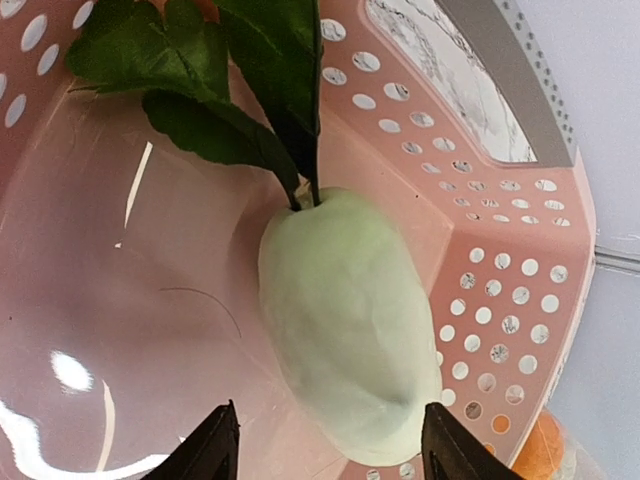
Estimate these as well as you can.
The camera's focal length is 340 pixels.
Operator: Give me the width of the white oblong vegetable, please. In centimetres, please. Leave out the unit.
Robot: 5.0
